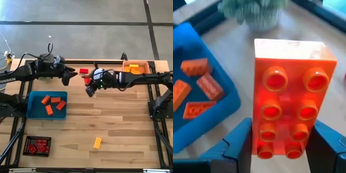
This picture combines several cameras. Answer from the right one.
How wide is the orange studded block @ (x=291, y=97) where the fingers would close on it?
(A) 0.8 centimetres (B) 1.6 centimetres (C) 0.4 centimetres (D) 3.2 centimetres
D

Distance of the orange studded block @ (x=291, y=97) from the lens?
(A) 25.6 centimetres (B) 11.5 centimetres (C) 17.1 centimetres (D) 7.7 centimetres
D

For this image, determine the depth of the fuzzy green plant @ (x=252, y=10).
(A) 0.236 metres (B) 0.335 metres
B

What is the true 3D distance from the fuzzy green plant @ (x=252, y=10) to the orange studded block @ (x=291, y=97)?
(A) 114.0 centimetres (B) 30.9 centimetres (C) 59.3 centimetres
B

